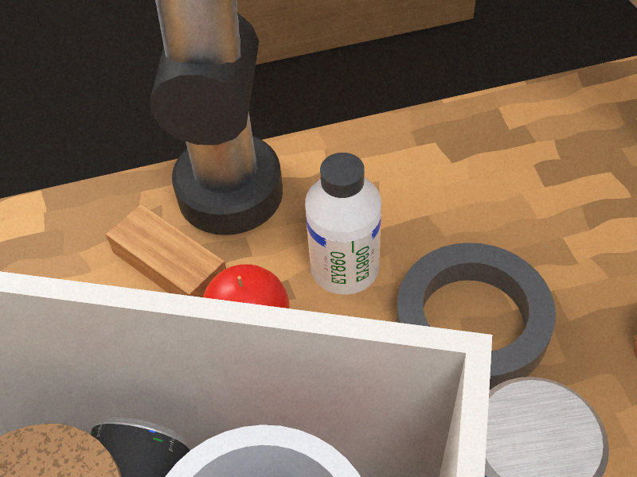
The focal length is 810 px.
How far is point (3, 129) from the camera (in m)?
1.811
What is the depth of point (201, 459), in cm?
35.1
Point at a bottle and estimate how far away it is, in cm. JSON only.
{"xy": [343, 226], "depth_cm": 56.1}
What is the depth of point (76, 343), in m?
0.406
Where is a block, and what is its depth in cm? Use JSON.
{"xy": [164, 254], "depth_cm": 62.5}
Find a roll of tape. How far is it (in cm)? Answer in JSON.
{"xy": [495, 274], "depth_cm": 61.4}
